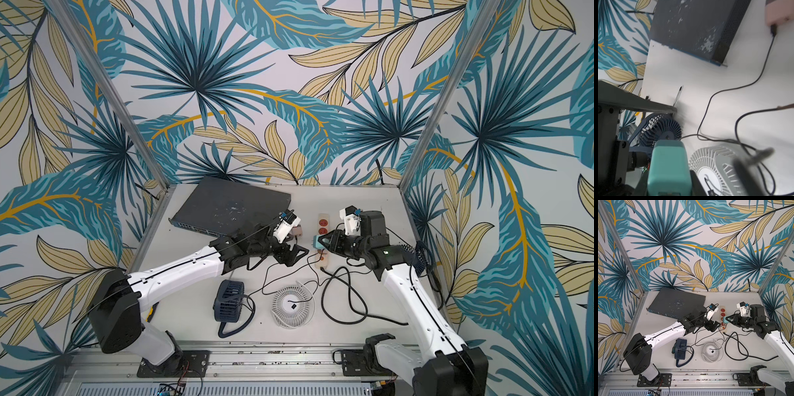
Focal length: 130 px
Taking the teal cube plug at (667, 169) as the closer one, how much farther is the point at (714, 2)? (Unit: centimeters) Just the number.
26

distance the teal cube plug at (667, 169) and the point at (665, 24)
(Unit: centimeters) Just the number.
53

Distance from camera: which is greater, the point at (729, 53) or the point at (674, 63)?
point at (674, 63)

Next: the point at (733, 110) or the point at (609, 103), which is closer to the camera?
point at (609, 103)

